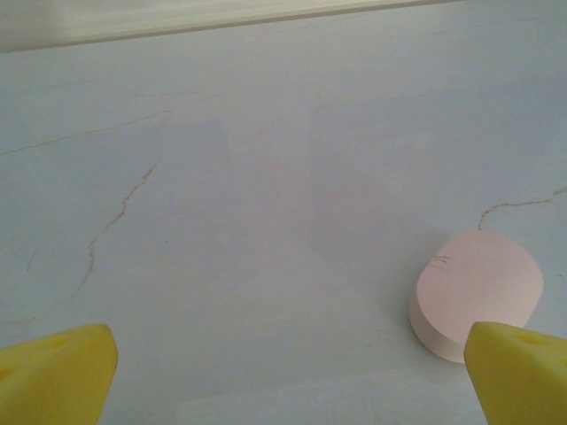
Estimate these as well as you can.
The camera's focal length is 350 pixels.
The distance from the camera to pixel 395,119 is 0.254m.
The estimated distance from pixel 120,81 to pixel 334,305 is 0.290m.
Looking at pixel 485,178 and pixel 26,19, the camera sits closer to pixel 485,178.
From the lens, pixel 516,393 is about 0.075m away.
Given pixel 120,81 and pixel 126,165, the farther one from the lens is pixel 120,81.
